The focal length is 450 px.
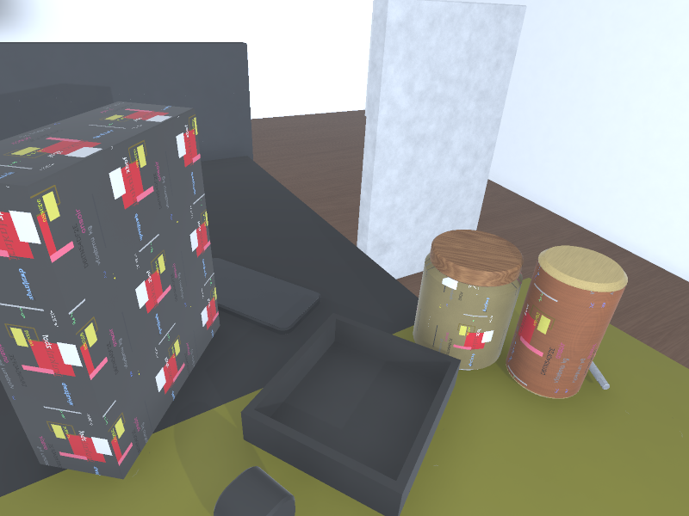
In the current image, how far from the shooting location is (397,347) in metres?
0.404

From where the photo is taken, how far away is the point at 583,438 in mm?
358

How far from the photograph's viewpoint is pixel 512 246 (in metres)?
0.401

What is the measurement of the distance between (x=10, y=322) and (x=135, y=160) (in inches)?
4.52

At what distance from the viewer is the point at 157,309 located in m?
0.325

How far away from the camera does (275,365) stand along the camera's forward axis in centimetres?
41.1

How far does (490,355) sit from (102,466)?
1.050 ft

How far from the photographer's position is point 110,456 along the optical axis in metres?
0.296

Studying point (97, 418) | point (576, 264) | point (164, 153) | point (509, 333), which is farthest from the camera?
point (509, 333)

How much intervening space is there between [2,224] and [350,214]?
2.576 metres

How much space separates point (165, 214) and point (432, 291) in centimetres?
22.6

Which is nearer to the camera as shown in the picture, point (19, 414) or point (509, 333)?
point (19, 414)

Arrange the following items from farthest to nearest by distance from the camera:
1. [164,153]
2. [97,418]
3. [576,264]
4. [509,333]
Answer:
[509,333], [576,264], [164,153], [97,418]

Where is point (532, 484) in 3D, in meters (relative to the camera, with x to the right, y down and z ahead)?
(0.135, 0.163, 0.321)

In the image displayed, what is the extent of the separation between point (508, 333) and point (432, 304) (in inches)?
4.88

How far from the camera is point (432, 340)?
40.9 centimetres

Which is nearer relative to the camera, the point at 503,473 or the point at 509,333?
the point at 503,473

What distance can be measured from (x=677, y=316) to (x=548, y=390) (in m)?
2.098

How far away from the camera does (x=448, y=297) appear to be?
1.246 feet

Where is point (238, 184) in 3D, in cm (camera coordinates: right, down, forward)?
(-18.6, -13.0, 78.6)

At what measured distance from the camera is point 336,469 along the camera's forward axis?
0.983 ft

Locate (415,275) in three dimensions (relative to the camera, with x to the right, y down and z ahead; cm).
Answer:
(34.9, 8.7, 219.4)

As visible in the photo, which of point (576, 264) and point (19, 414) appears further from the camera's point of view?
point (576, 264)
